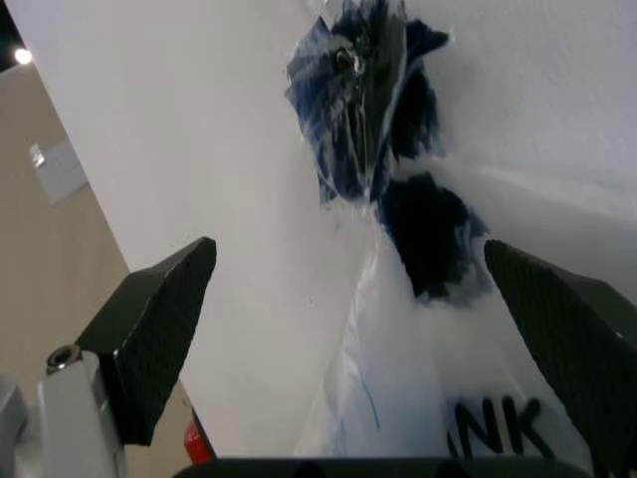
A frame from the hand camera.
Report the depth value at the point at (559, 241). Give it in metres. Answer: Looks like 0.102 metres.
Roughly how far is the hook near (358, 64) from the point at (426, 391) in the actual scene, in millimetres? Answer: Estimated: 113 millimetres.
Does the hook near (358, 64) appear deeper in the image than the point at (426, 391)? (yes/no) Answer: no
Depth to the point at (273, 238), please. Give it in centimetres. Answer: 24.6 centimetres.
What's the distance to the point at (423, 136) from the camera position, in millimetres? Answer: It's 125 millimetres away.
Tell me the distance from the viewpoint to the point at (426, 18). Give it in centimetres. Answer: Its depth is about 11.6 centimetres.
